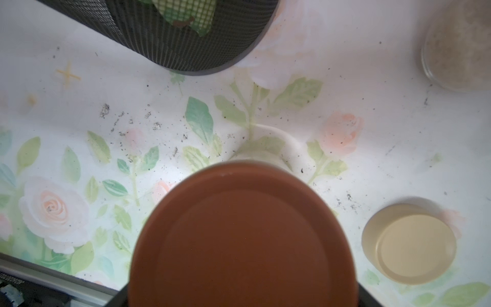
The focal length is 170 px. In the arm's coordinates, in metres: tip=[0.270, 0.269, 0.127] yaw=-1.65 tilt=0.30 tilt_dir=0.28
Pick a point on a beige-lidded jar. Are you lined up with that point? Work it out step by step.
Beige-lidded jar: at (408, 241)
Going straight down, the gripper lands at: (252, 186)
Offset right in the image ≈ 0.171 m
Offset up in the image ≈ -0.046 m
Image right, in the arm's axes = (cos(yaw), sin(yaw)) = (cos(-1.65), sin(-1.65)) = (-0.079, -0.997)
Image up, in the arm's axes = (-sin(yaw), cos(yaw)) = (0.997, -0.079)
Move = offset right * image right + offset up * image up = 0.171 * (-0.079, -0.997) + (-0.046) * (0.997, -0.079) = (-0.059, -0.167) m
Target = tip + move = (0.270, 0.269) + (-0.059, -0.167) = (0.211, 0.102) m
Length of the move = sqrt((-0.059)^2 + (-0.167)^2) = 0.177 m
Lined up (within 0.02 m)? 0.177 >= 0.02, so no
